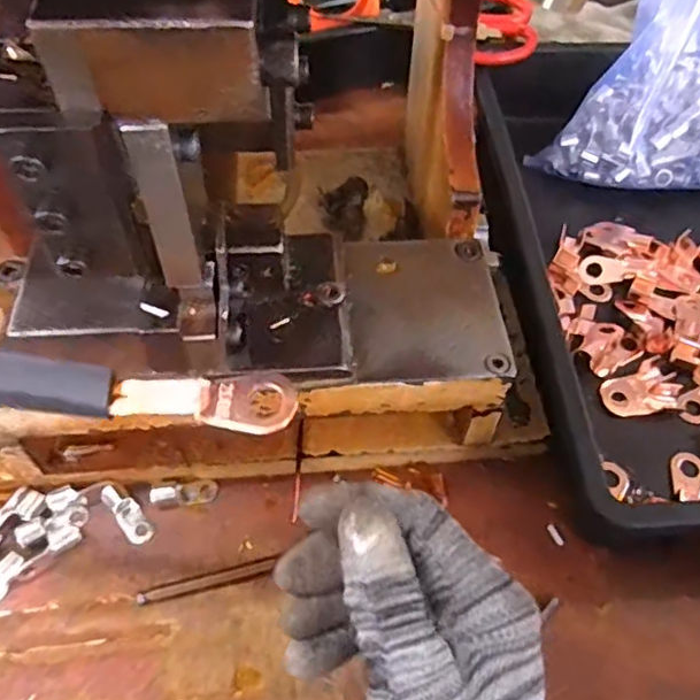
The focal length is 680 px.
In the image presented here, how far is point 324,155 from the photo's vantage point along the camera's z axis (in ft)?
1.592

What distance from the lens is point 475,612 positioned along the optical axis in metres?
0.216

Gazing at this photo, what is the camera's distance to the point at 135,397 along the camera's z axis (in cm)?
20.1

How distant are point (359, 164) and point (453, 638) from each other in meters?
0.347

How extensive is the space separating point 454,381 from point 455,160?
12.1cm

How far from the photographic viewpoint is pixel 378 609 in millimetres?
209

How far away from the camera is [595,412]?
0.381 m

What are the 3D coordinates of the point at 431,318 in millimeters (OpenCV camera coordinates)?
(38, -15, 317)

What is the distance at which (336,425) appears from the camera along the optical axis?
36.1 centimetres

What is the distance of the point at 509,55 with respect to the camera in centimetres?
47.8

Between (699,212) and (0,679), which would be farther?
(699,212)

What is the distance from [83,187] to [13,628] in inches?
8.86

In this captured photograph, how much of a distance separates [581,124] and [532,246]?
15.7 centimetres

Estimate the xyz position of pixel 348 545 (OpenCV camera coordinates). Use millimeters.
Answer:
(0, 61, 216)

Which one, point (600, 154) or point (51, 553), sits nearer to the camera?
point (51, 553)

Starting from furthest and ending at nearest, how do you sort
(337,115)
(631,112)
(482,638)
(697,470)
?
(337,115) > (631,112) > (697,470) > (482,638)

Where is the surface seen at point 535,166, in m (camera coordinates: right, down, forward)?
(0.138, -0.137, 0.500)

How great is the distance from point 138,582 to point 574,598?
20.6 centimetres

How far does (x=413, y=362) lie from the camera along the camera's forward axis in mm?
305

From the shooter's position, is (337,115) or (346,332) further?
(337,115)

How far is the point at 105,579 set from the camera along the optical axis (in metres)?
0.330

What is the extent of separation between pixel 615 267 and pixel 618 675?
236 mm

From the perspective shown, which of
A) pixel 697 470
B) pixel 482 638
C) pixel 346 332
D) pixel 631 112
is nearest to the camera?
pixel 482 638
